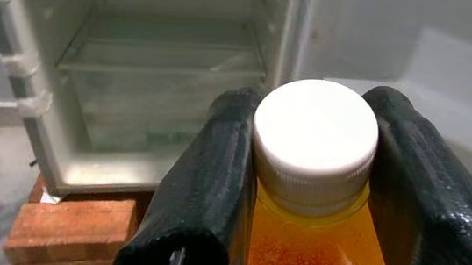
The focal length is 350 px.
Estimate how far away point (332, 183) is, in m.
0.07
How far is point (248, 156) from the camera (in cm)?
6.9
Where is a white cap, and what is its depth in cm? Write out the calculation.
Location: (314, 125)
Endpoints: (315, 80), (315, 215)
Apparent span = 215 - 80 = 135 px
Real span ≈ 3.2 cm
Depth = focal length · real span / apparent span = 350 · 3.2 / 135 = 8.3 cm
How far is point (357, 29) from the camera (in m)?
0.44
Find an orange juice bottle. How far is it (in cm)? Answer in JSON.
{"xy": [314, 247], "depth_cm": 8.6}
